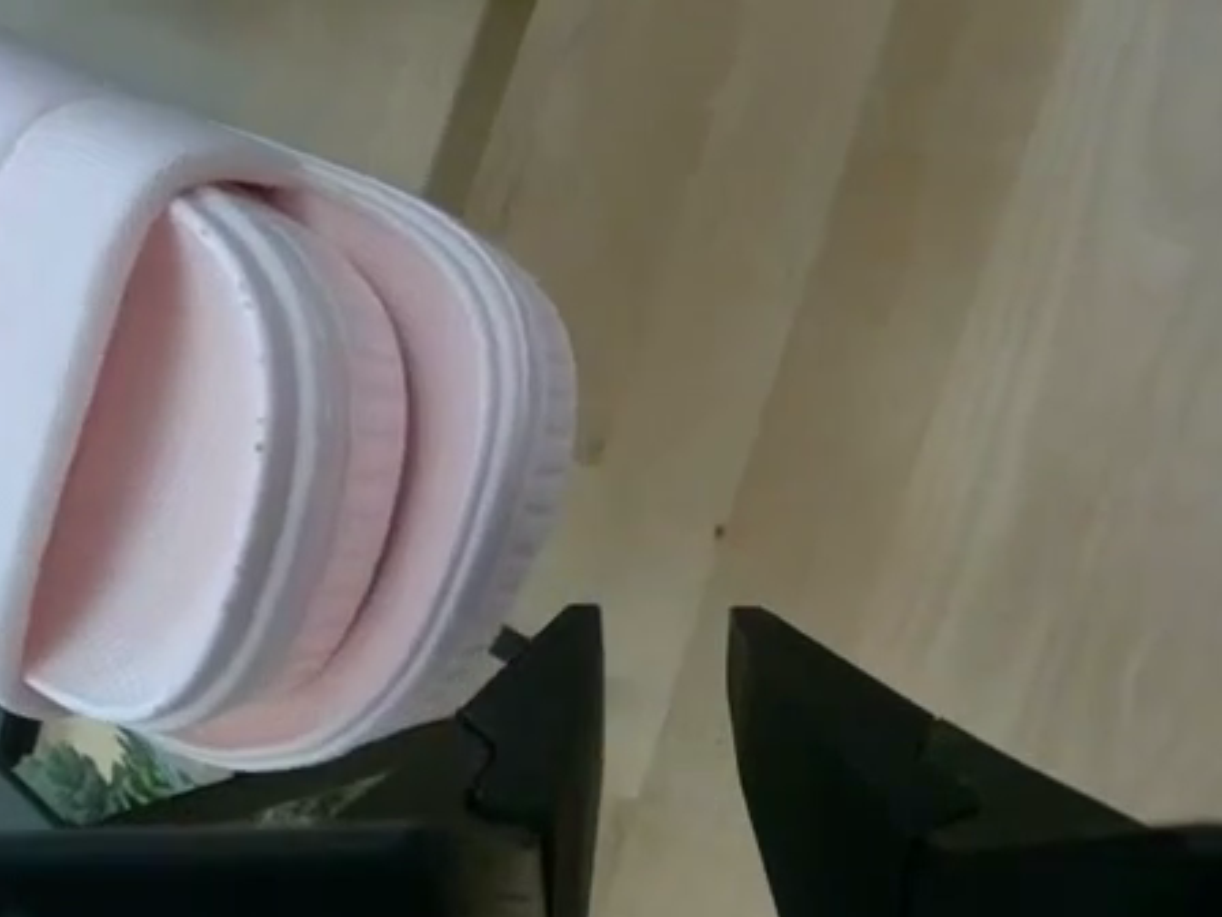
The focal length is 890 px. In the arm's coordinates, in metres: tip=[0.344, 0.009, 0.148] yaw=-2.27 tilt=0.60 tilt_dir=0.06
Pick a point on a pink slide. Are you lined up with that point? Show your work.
Pink slide: at (143, 383)
Going straight down, the gripper lands at: (865, 604)
Gap right in the picture ≈ -0.056 m
Gap up in the picture ≈ 0.033 m
Picture right, in the arm's axes = (cos(yaw), sin(yaw)) = (cos(-2.27), sin(-2.27)) = (-0.644, -0.765)
Picture up, in the arm's axes = (-sin(yaw), cos(yaw)) = (0.765, -0.644)
Move = gap right × picture right + gap up × picture up = -0.056 × (-0.644, -0.765) + 0.033 × (0.765, -0.644) = (0.061, 0.022) m
New position = tip + move = (0.344, 0.009) + (0.061, 0.022) = (0.405, 0.031) m
Distance to move = √(0.061² + 0.022²) = 0.065 m
Lined up (within 0.02 m)? 0.065 ≥ 0.02, so no
